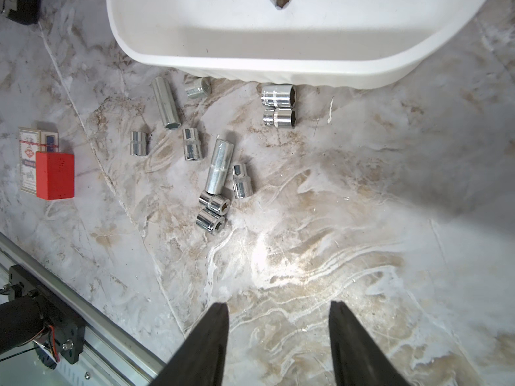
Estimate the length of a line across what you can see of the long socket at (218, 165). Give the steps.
Real size ≈ 4.8 cm
Endpoints: (212, 194), (225, 141)
Size in the image = √((225 - 212)² + (194 - 141)²) = 55 px
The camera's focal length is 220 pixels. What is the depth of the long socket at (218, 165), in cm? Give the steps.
Distance from the camera = focal length × real size / size in the image = 220 × 4.8 / 55 = 19.2 cm
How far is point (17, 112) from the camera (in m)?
0.36
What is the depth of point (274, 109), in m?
0.19
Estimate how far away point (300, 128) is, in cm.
19.0
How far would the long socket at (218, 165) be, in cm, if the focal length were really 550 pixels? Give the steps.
Distance from the camera = focal length × real size / size in the image = 550 × 4.8 / 55 = 48.0 cm
